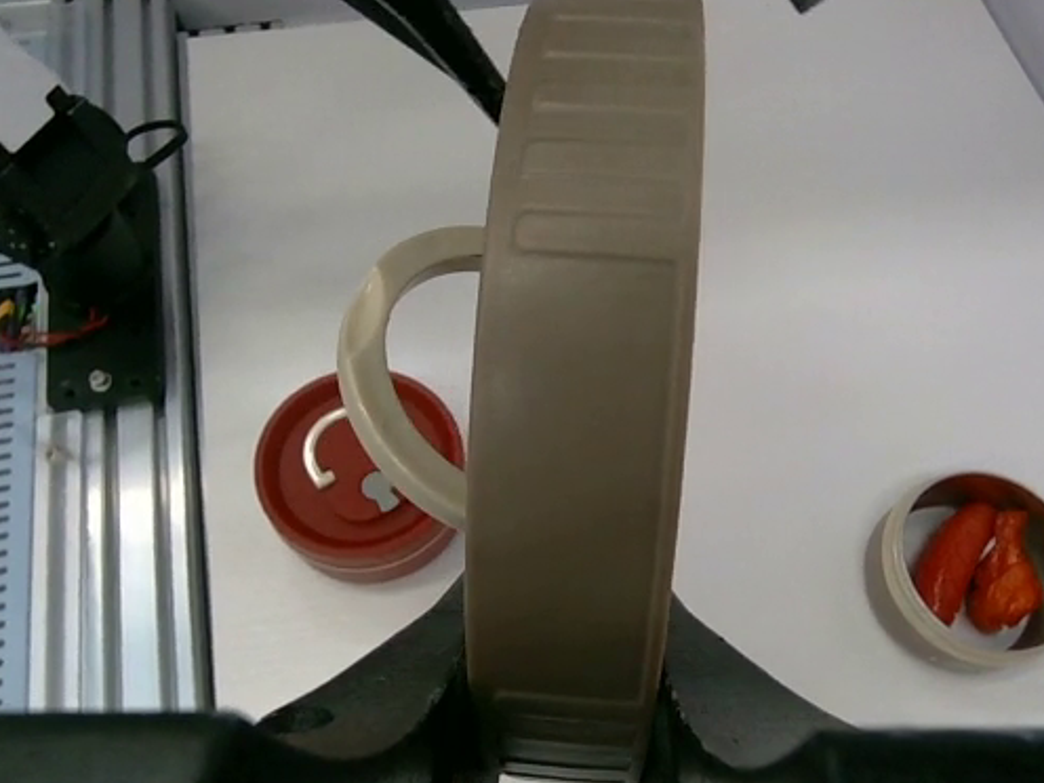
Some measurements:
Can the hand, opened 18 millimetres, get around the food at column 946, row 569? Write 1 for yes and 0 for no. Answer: 0
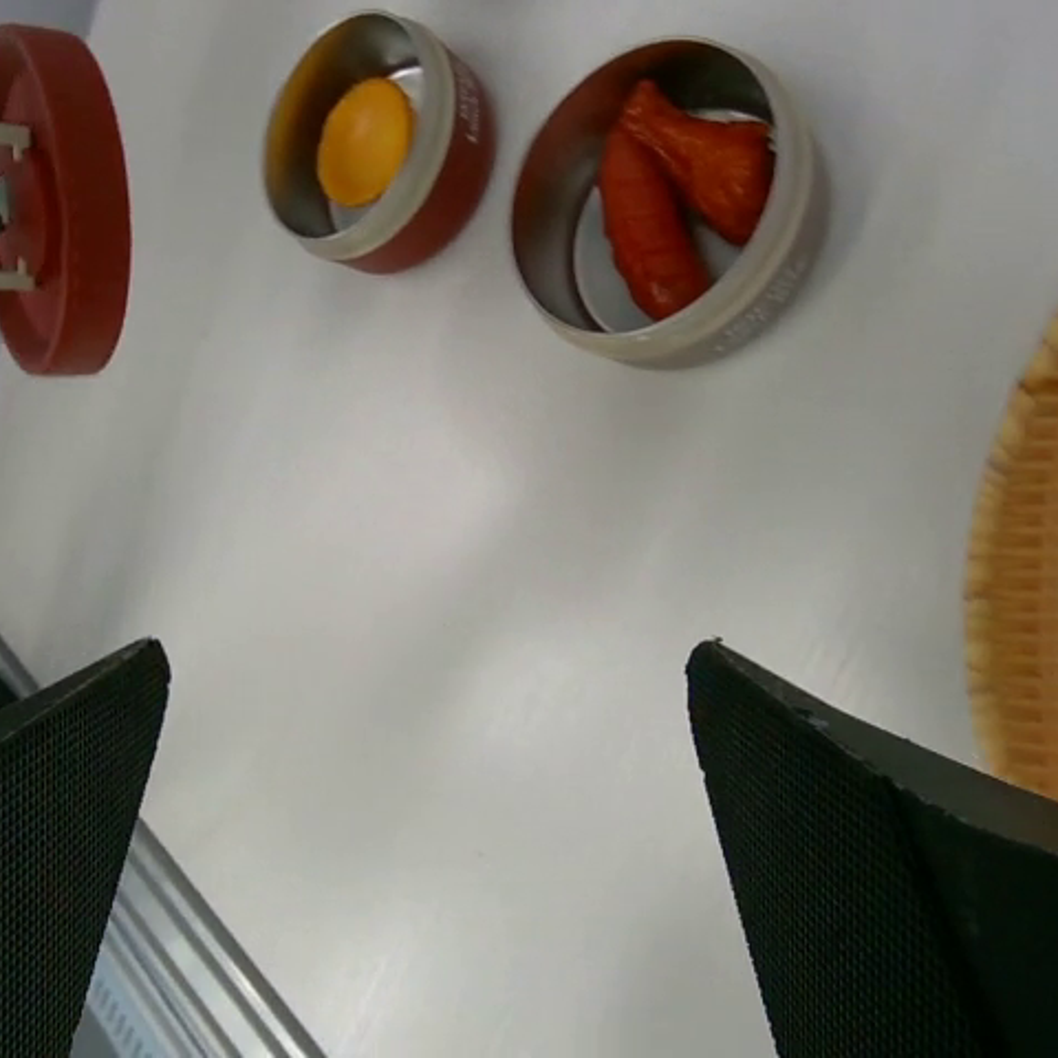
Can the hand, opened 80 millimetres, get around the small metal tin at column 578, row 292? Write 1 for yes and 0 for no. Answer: 0
